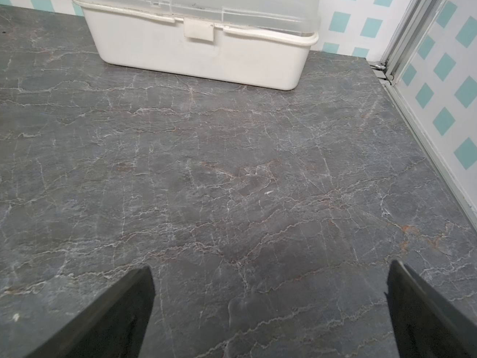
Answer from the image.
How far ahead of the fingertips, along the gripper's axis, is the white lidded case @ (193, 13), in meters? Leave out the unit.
0.226
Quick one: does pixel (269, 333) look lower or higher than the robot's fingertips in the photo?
Lower.
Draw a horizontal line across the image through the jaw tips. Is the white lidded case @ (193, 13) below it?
No.
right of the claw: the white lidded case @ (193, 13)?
No.
